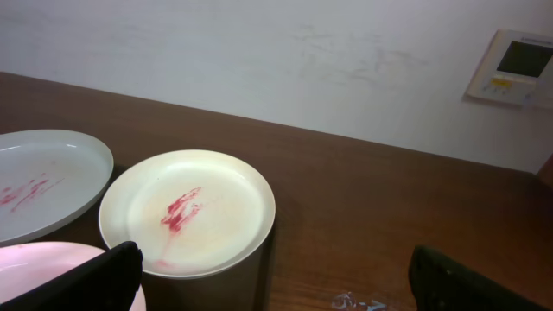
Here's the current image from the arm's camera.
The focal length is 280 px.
[request] Which of point x=284, y=100 and point x=34, y=123 is the camera farther from?
a) point x=284, y=100 b) point x=34, y=123
[reply] a
[request] Need depth of point x=424, y=94 from the camera.
a) 57.5 centimetres b) 16.0 centimetres c) 30.3 centimetres
[reply] a
[request] What depth does the camera see point x=298, y=152 at?
a) 53.1 centimetres b) 89.3 centimetres
[reply] a
[request] depth of point x=32, y=26
a) 126.8 centimetres b) 57.8 centimetres
[reply] b
[request] Find the depth of point x=166, y=57.
a) 95.3 centimetres b) 22.0 centimetres c) 35.8 centimetres d) 58.4 centimetres
[reply] d
